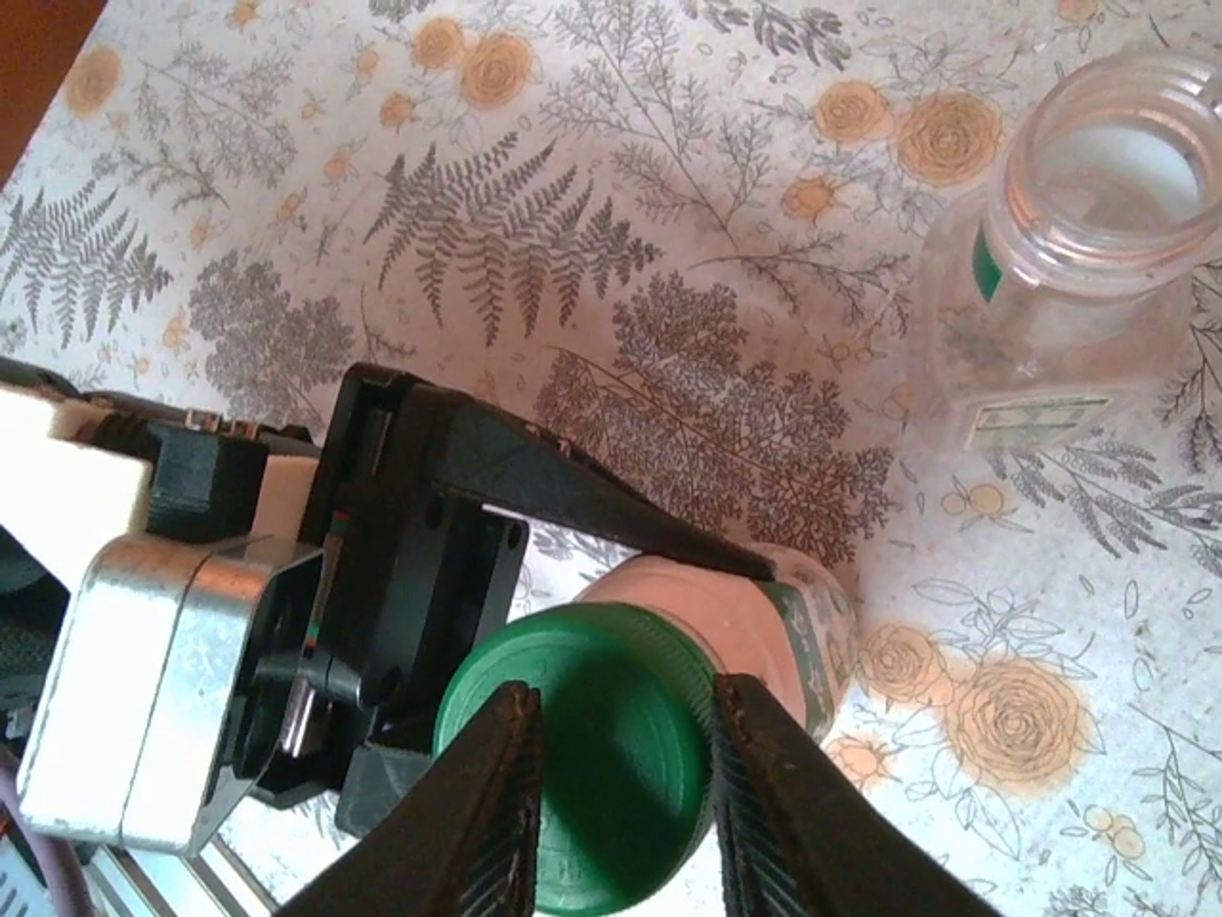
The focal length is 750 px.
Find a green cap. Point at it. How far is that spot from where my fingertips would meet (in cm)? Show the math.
Where the fingertips would meet: pixel (629, 714), depth: about 9.6 cm
Green cap: pixel (621, 679), depth: about 9.5 cm
Ahead = object depth - fingertip depth = 9.5 - 9.6 = -0.1 cm
Right of the fingertips: about -0.1 cm
Down from the fingertips: about -0.5 cm
Straight-line distance = sqrt(ahead^2 + right^2 + down^2) = sqrt((-0.1)^2 + (-0.1)^2 + (-0.5)^2) = 0.5 cm
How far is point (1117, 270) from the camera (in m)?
0.131
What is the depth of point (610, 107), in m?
0.342
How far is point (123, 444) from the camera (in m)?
0.110
